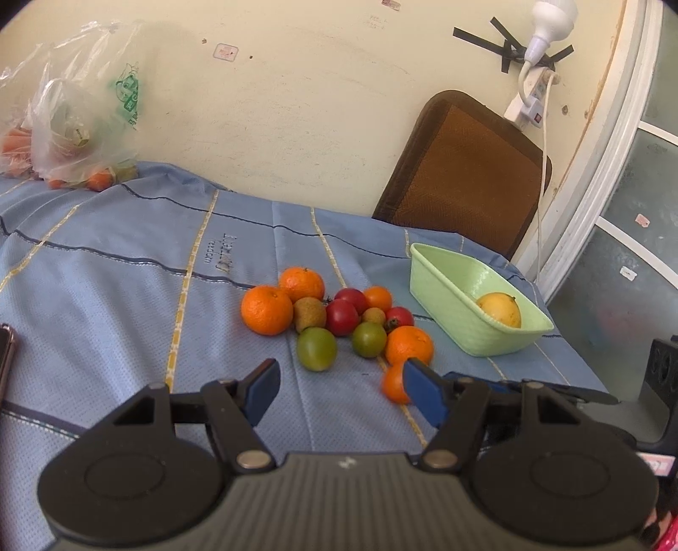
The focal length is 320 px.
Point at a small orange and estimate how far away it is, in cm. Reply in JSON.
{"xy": [267, 310], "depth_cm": 21.8}
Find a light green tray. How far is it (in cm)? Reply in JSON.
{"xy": [445, 293], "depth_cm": 33.0}
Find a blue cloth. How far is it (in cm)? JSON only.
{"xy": [93, 268], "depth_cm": 19.4}
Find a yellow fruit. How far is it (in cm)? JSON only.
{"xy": [500, 307], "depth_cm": 33.3}
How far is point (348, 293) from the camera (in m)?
0.283
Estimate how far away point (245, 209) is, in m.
0.438
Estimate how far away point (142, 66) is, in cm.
30.4
